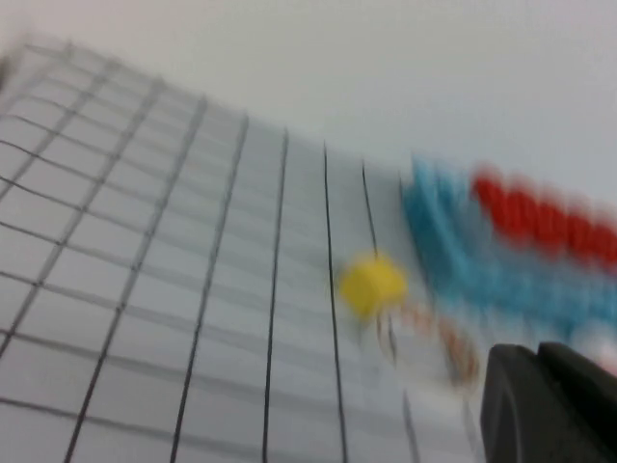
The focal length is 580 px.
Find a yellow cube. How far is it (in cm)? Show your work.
Location: (373, 284)
Opposite edges: (344, 298), (400, 269)
Apparent size = sqrt((400 - 344)^2 + (298 - 269)^2) = 63 px
Actual size: about 5.0 cm
Distance from the camera = focal length * actual size / apparent size = 580 * 5.0 / 63 = 46.0 cm
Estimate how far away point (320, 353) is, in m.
0.390
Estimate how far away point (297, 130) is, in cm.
62.8
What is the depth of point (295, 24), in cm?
56.2
